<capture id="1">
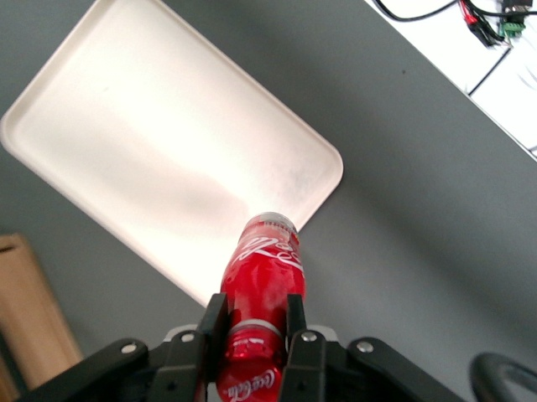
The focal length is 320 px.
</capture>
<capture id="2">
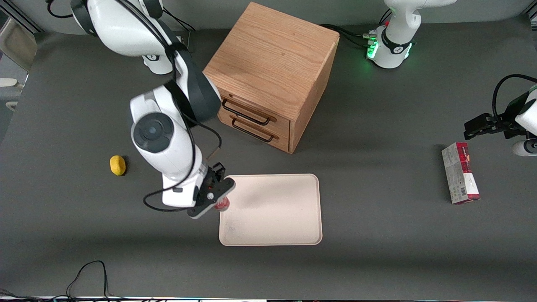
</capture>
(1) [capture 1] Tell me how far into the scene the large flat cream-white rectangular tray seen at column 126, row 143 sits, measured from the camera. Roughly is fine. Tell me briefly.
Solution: 417 mm, roughly.
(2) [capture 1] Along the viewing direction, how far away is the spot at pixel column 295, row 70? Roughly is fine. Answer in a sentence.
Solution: The spot at pixel column 295, row 70 sits about 419 mm away.
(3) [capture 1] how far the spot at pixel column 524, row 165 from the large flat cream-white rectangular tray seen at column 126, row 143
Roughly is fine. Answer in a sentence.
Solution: My estimate is 536 mm.
